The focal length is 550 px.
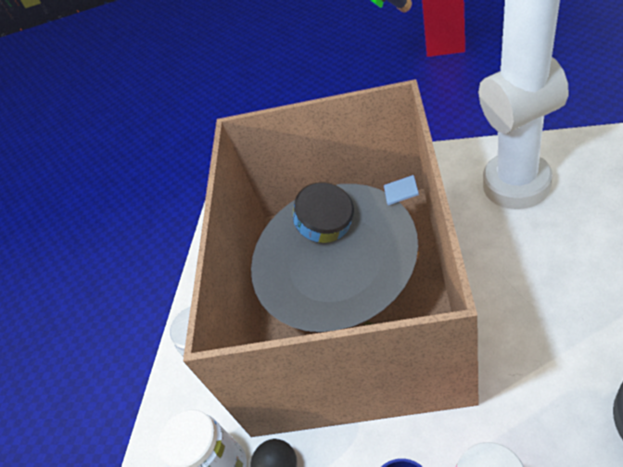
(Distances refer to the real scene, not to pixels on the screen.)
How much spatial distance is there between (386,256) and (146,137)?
6.358ft

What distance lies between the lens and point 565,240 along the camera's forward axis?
807 mm

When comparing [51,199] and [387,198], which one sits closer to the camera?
[387,198]

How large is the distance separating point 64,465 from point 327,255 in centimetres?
118.0

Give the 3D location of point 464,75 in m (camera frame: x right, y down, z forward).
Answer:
(0.630, -0.649, 2.214)

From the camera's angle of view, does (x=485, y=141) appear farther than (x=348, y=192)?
Yes

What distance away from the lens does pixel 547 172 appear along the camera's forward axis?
0.855 m

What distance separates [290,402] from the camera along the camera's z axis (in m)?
0.654

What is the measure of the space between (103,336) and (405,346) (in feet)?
4.762

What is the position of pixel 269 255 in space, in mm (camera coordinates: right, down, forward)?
(-60, 31, 796)

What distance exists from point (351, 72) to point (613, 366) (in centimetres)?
195.7

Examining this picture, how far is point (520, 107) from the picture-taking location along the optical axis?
0.719 metres

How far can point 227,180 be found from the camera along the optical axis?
31.62 inches

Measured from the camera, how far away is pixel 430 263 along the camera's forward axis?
2.743ft

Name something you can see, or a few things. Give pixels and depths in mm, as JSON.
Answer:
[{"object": "tile", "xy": [400, 190], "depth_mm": 772}, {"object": "can", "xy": [323, 212], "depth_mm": 761}, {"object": "plate", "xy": [337, 267], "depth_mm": 761}]

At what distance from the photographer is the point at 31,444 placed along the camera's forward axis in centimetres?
159.6

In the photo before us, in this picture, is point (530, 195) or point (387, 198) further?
point (530, 195)

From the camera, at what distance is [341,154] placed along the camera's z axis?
877 millimetres
